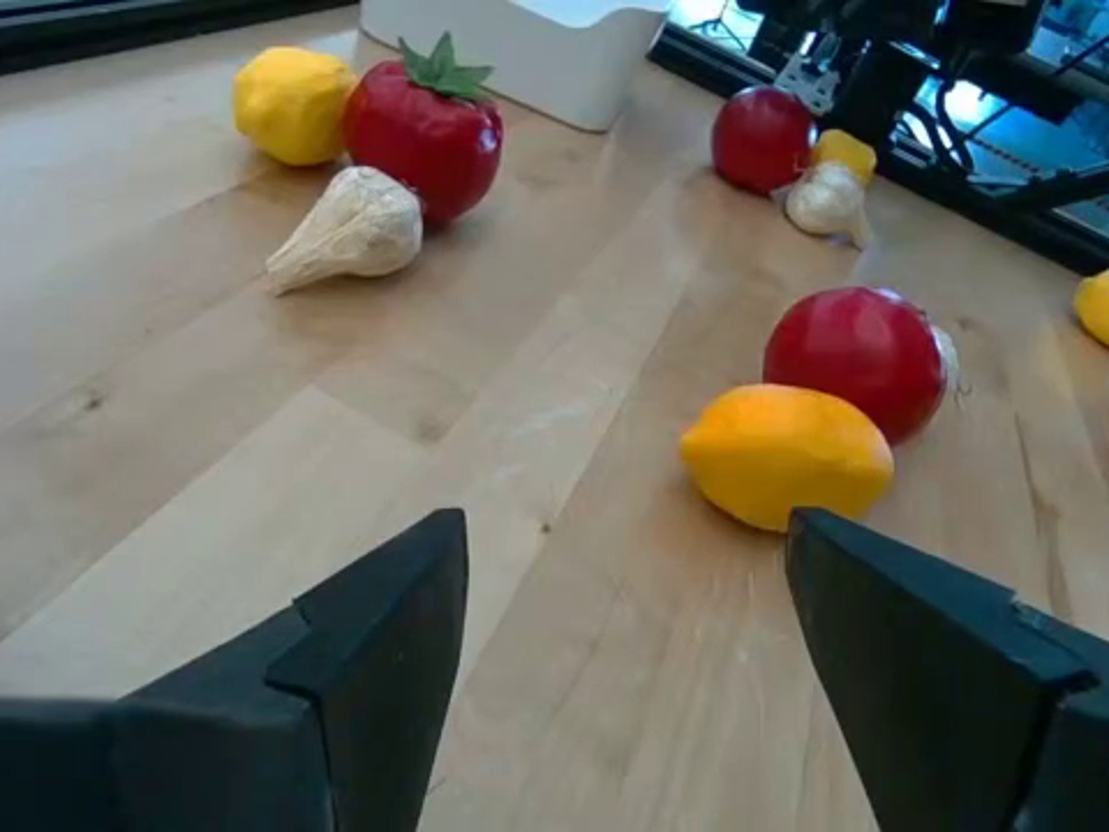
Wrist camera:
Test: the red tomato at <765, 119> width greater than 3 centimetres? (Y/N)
Y
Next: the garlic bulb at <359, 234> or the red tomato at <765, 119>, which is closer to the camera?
the garlic bulb
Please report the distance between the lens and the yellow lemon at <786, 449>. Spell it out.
twenty-four centimetres
